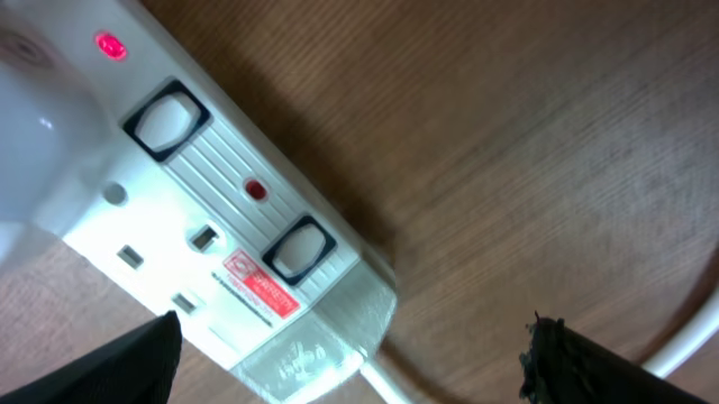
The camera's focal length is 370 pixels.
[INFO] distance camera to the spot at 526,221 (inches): 5.4
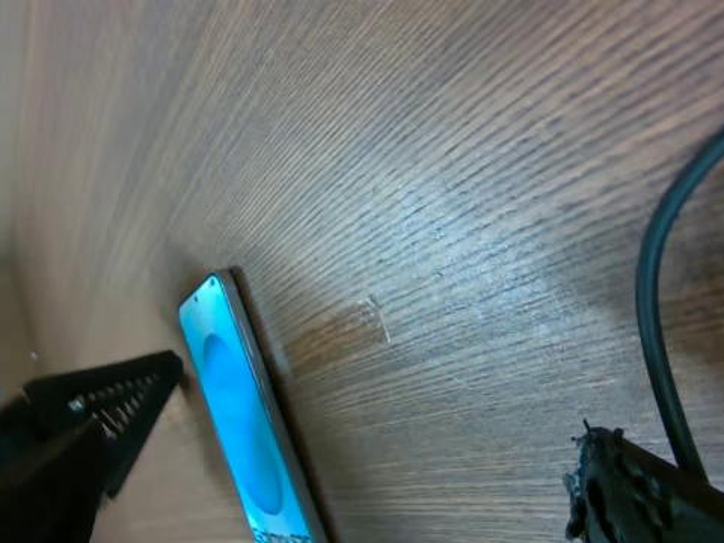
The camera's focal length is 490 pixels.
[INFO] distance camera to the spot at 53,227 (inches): 19.1
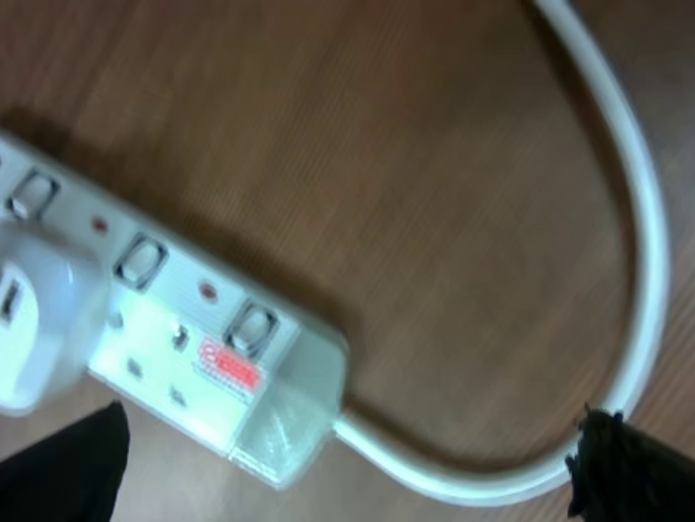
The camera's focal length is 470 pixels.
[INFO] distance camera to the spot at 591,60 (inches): 7.2
